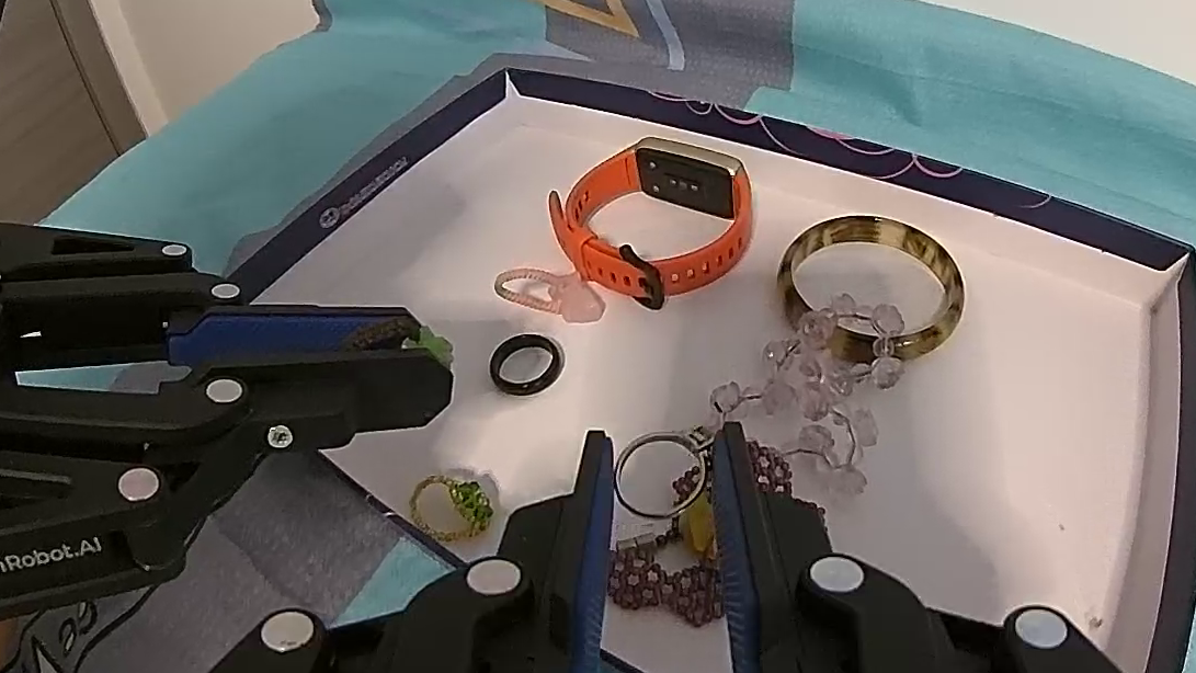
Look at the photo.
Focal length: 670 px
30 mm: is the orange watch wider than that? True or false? true
